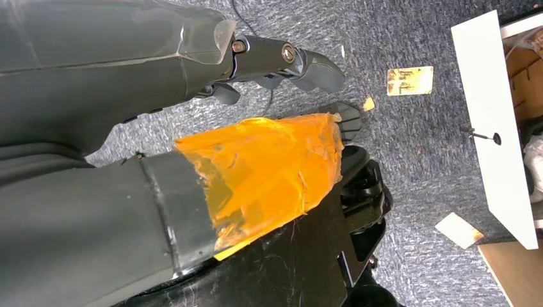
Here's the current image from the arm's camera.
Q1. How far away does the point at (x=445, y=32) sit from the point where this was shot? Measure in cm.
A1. 54.8 cm

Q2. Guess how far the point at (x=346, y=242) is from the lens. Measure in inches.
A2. 8.9 in

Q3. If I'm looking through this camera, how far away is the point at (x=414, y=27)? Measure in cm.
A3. 56.0 cm

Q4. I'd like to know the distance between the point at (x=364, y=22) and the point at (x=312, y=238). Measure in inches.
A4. 21.4 in

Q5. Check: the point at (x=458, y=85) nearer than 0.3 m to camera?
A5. no

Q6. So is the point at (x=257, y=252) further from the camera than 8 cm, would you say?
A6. yes

